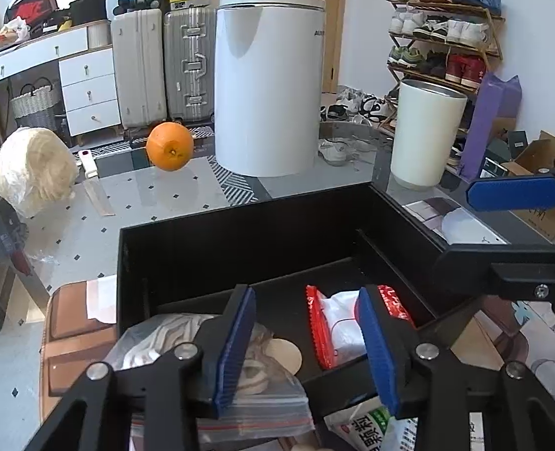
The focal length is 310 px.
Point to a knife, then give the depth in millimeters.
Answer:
(97, 193), 340 millimeters

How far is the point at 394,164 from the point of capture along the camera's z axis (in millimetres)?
365

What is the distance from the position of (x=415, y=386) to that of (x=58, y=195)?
40.6 centimetres

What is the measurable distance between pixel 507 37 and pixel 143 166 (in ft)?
5.648

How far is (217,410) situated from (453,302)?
149mm

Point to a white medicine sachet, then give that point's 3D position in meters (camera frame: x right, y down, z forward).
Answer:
(375, 431), at (0.048, 0.109, 0.129)

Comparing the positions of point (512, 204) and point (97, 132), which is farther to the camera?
point (97, 132)

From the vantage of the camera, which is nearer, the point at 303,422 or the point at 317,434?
the point at 303,422

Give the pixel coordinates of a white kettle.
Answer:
(269,81)

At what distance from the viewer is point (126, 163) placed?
407mm

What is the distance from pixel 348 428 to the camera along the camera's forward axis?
0.440ft

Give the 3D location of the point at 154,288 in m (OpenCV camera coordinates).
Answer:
(-0.083, 0.042, 0.192)

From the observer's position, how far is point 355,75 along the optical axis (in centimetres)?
227.2

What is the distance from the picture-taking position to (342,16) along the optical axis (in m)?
2.145

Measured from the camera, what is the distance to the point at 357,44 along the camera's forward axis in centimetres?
212.9

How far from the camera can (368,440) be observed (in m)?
0.125

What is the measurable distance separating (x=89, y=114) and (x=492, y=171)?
218.0cm

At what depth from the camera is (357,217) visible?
0.227 m

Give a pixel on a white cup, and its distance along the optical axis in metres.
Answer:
(427, 131), 0.306 metres

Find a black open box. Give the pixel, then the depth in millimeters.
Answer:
(229, 251), 202 millimeters

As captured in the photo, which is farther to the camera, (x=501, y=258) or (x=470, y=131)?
(x=470, y=131)

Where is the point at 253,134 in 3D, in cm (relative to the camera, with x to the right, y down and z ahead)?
(-2.9, -10.7, 35.2)
